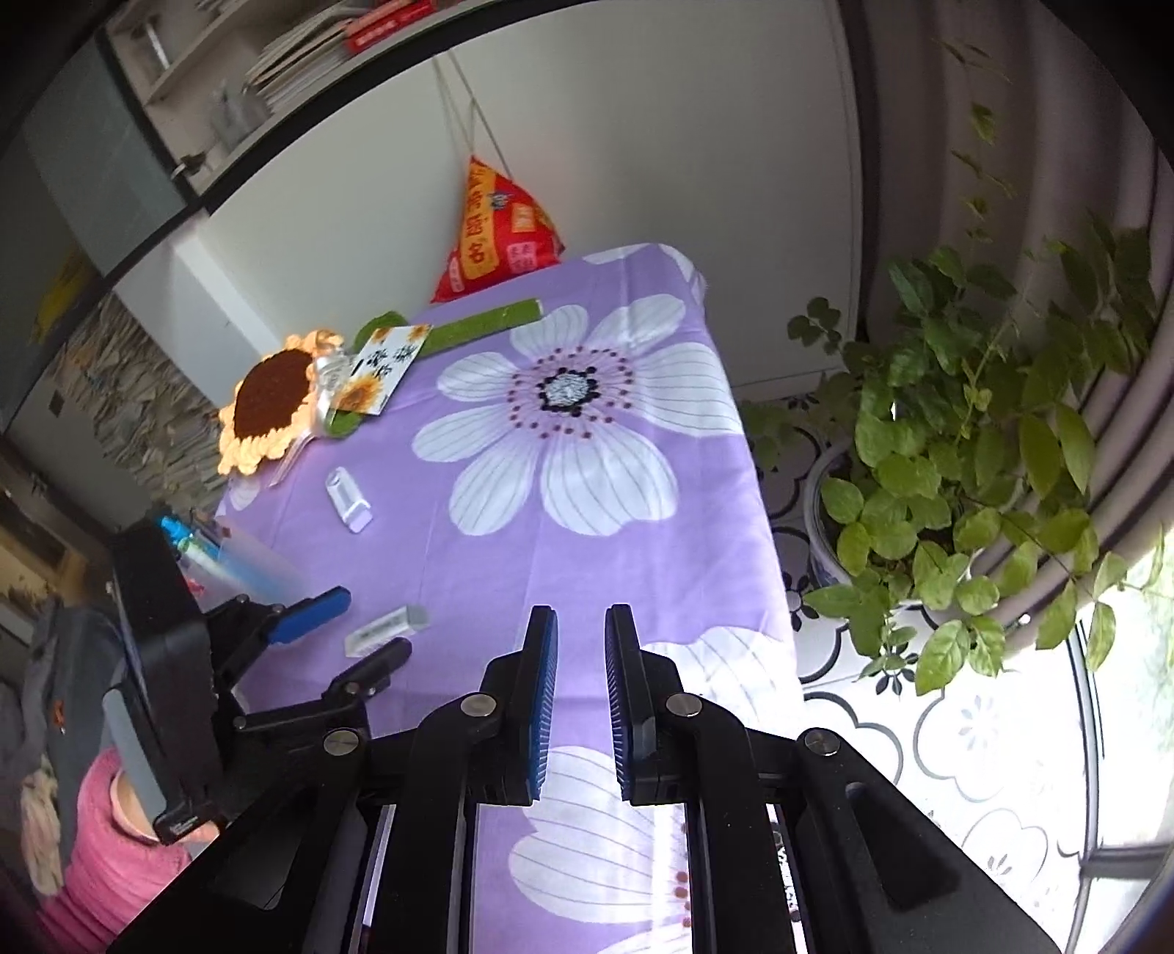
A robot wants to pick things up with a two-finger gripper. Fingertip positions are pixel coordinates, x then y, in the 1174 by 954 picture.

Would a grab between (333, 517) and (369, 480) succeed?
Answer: Yes

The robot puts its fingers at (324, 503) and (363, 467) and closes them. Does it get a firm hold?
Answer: Yes

